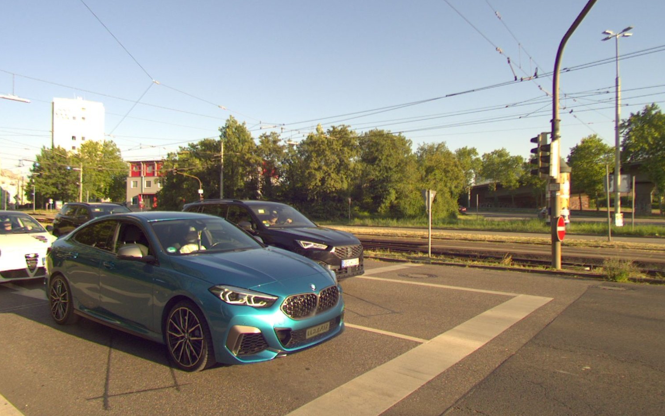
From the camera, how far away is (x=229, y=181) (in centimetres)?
6622

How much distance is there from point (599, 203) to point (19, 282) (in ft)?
291

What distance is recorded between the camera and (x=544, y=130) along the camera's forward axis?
11.4 m

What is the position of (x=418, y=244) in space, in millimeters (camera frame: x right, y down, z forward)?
(3900, 1623, 20572)

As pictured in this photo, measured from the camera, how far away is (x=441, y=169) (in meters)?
64.6

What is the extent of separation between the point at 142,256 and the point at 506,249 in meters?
15.8

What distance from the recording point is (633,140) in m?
63.7

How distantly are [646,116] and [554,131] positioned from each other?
6783 centimetres

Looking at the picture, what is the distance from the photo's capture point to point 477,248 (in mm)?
17951

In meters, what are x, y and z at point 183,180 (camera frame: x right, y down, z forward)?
(-22.62, -4.13, 65.89)

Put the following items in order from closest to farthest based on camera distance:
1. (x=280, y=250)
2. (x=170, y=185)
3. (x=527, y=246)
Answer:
(x=280, y=250), (x=527, y=246), (x=170, y=185)

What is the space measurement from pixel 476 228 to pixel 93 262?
3209 centimetres

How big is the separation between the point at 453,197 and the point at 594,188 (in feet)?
106

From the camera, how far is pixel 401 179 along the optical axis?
54.8 metres

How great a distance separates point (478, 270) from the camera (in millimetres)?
11195

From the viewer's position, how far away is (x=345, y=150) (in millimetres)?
51302

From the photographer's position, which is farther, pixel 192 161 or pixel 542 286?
pixel 192 161

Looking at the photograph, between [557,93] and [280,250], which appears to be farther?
[557,93]

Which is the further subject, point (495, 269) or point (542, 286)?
point (495, 269)

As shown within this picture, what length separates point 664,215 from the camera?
64.3 metres

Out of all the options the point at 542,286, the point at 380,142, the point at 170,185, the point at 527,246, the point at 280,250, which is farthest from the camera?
the point at 170,185

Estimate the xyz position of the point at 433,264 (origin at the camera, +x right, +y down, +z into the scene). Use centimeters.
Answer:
(276, 152, 1242)

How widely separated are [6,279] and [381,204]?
47.6m
